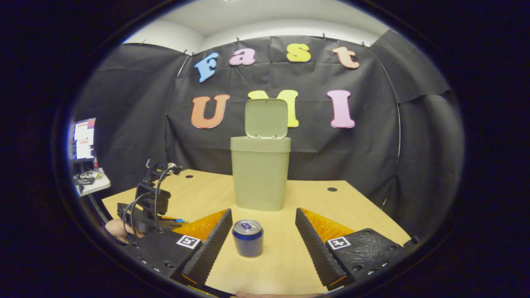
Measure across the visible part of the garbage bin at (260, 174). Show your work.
True size ≈ 18.8 cm
Edge pixels: (231, 154), (289, 154)
Size in pixels = 289 − 231 = 58 px
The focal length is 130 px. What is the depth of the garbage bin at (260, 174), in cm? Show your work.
Depth = focal length × true size ÷ size in pixels = 130 × 18.8 ÷ 58 = 42.1 cm
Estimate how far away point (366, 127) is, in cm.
66.6
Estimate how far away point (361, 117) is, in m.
0.665
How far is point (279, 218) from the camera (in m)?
0.403
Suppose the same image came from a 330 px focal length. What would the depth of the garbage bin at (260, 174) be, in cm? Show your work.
Depth = focal length × true size ÷ size in pixels = 330 × 18.8 ÷ 58 = 107.0 cm
